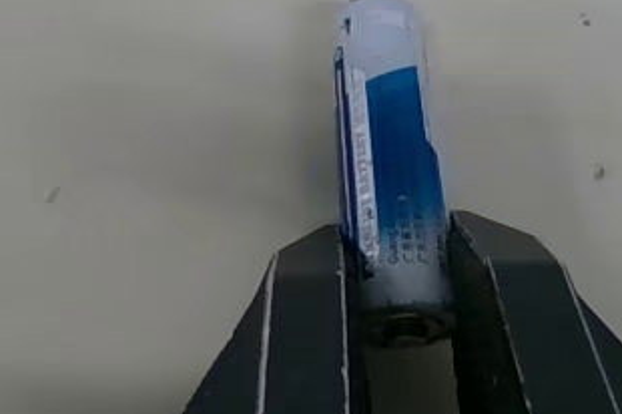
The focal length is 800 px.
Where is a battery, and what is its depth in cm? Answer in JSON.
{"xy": [390, 173], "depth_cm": 9.9}
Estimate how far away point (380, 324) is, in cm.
9.0
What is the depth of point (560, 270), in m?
0.077
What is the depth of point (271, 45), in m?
0.128
